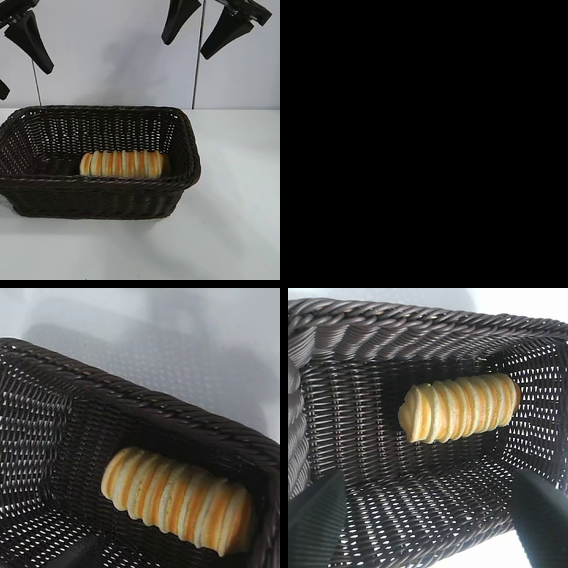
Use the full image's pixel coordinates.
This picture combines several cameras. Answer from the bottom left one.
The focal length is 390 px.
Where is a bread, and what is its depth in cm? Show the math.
Position in the image: (176, 499)
Edges: (105, 469), (253, 530)
Size in pixels = √((253 − 105)² + (530 − 469)²) = 160 px
True size ≈ 13.1 cm
Distance from the camera = focal length × true size ÷ size in pixels = 390 × 13.1 ÷ 160 = 31.9 cm
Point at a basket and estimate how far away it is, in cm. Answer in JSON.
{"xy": [17, 441], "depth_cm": 35.2}
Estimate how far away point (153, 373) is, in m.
0.36
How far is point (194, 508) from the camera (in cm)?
29.1
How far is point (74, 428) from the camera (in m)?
0.38
